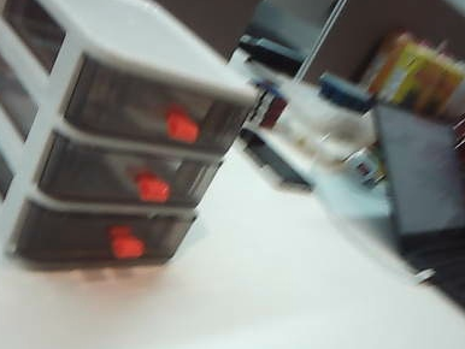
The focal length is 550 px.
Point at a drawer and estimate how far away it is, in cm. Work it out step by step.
Pixel: (102, 128)
Endpoints: (148, 140), (164, 85)
Size in pixels = √((164 - 148)² + (140 - 85)²) = 57 px
Physical size ≈ 3.7 cm
Depth = focal length × physical size / size in pixels = 550 × 3.7 / 57 = 35.7 cm
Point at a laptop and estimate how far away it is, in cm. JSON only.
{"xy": [425, 176], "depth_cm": 79.6}
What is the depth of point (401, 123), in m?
0.77
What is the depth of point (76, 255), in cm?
38.1
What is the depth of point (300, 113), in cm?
94.6
